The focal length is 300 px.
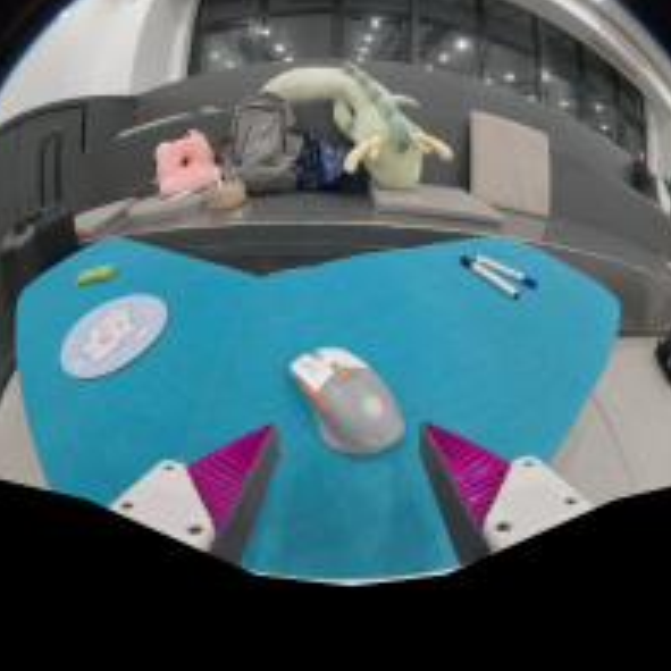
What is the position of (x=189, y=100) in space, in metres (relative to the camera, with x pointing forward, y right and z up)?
(1.257, -0.976, 1.468)

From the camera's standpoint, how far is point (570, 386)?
28.4 cm

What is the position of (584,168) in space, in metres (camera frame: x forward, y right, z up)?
(0.985, 1.372, 0.901)

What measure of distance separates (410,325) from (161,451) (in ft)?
1.062

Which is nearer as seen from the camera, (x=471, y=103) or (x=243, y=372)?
(x=243, y=372)

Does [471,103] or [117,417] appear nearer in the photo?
[117,417]

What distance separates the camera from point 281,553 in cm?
16.3

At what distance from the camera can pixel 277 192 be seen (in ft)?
3.647

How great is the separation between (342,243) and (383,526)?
0.728 metres

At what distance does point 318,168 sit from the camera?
1043 mm

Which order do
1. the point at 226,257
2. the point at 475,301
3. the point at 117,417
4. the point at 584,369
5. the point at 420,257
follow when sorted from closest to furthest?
the point at 117,417 → the point at 584,369 → the point at 475,301 → the point at 420,257 → the point at 226,257

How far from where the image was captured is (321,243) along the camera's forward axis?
79.6 centimetres

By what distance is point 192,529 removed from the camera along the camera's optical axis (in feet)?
0.219

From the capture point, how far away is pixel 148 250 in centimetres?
62.1

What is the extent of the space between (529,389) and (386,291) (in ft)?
0.843

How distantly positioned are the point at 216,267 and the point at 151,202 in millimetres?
809

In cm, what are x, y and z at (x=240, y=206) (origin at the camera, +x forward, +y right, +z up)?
(93.8, -34.0, 44.6)

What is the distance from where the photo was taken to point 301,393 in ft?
0.939

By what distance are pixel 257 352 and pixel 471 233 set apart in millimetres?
716

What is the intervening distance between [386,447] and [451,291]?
1.026ft

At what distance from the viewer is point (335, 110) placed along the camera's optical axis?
983 millimetres

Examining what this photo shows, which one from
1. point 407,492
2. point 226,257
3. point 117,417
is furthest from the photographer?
point 226,257
